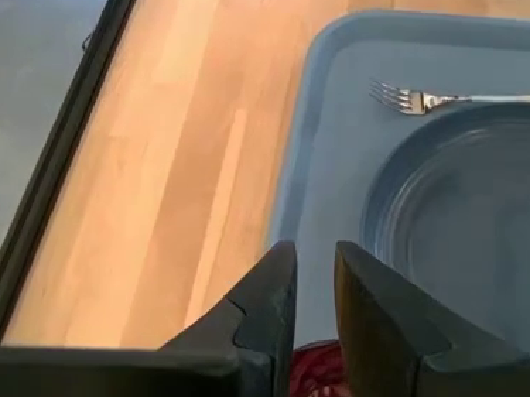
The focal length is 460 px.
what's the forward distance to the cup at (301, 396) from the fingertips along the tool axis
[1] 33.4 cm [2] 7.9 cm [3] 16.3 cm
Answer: 2
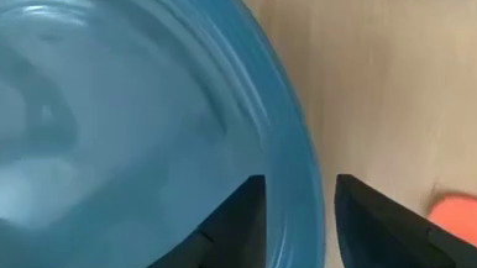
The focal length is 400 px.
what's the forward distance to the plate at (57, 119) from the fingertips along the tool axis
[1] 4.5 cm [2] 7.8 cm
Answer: 2
